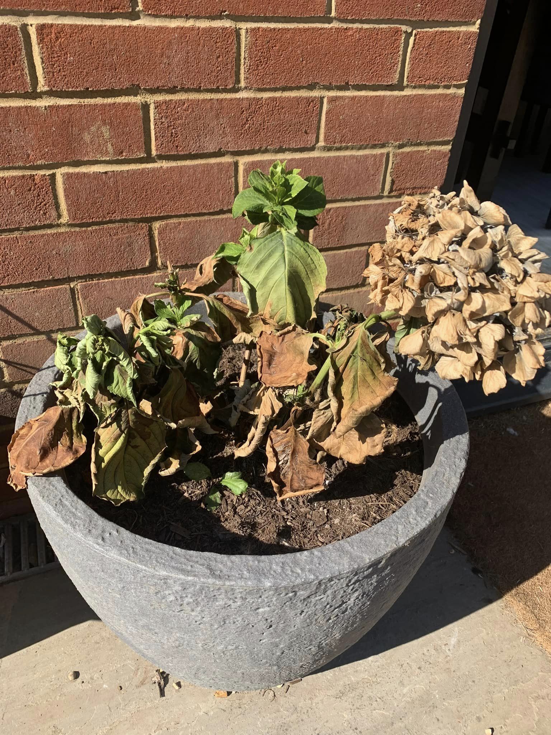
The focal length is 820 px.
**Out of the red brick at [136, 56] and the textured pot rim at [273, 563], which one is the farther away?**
the red brick

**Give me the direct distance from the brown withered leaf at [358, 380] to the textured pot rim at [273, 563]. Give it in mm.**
194 millimetres

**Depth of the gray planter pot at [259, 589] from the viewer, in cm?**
75.6 centimetres

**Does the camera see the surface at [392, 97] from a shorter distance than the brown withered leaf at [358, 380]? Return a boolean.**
false

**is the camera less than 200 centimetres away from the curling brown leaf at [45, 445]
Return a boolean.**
true

